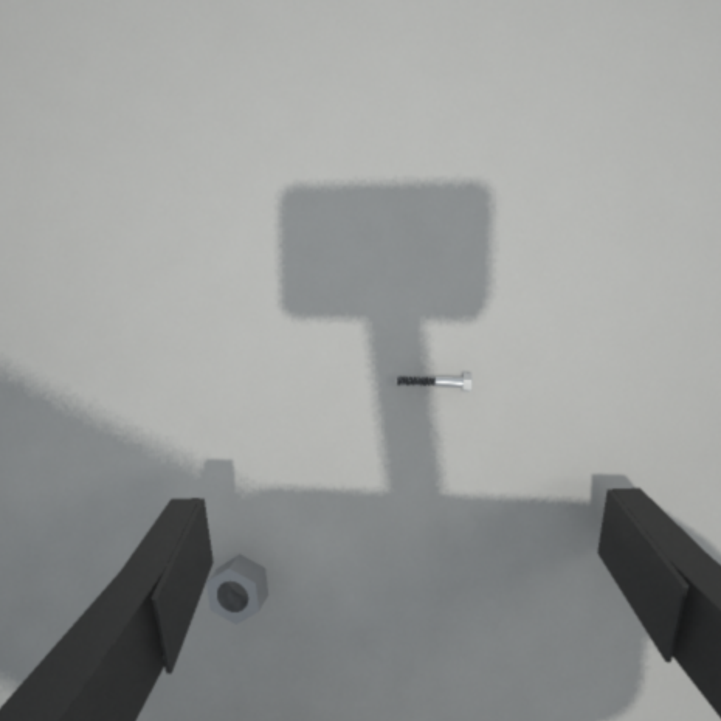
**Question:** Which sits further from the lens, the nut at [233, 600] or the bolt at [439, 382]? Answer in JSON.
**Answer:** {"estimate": "nut"}

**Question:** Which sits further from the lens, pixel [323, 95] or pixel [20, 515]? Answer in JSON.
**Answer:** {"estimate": "pixel [20, 515]"}

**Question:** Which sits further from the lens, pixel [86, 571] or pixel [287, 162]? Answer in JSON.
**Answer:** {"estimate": "pixel [86, 571]"}

